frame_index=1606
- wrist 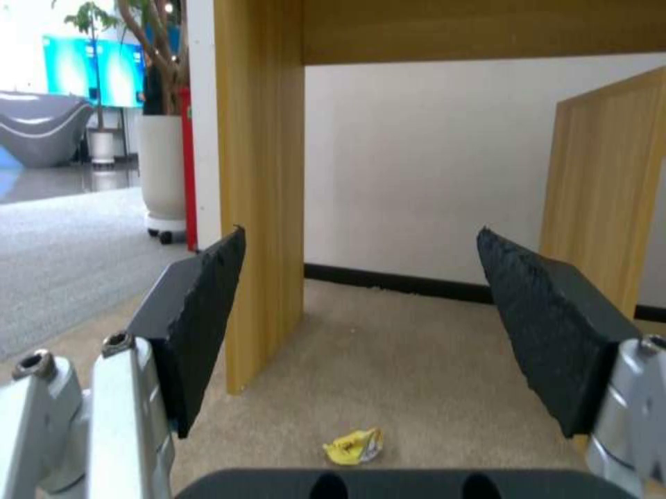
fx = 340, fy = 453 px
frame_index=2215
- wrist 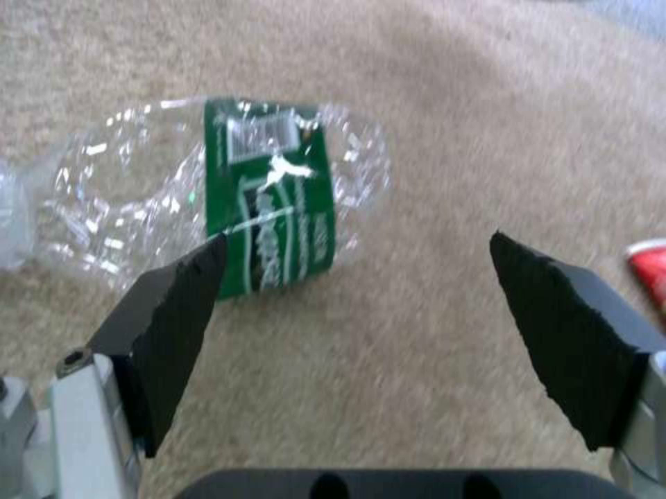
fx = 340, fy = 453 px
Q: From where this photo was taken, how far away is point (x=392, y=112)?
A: 0.28m
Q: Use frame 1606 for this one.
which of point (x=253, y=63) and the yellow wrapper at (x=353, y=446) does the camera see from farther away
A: point (x=253, y=63)
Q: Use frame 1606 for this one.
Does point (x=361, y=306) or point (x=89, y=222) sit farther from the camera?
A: point (x=89, y=222)
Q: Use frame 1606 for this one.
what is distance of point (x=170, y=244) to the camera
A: 1.85m
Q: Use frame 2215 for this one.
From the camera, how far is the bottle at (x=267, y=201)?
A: 0.14m
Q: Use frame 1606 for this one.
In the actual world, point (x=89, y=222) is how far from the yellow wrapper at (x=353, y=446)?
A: 2.35m
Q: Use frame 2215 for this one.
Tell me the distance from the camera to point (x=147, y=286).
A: 0.09m
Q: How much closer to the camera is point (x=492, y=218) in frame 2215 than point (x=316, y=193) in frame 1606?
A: 1.12m
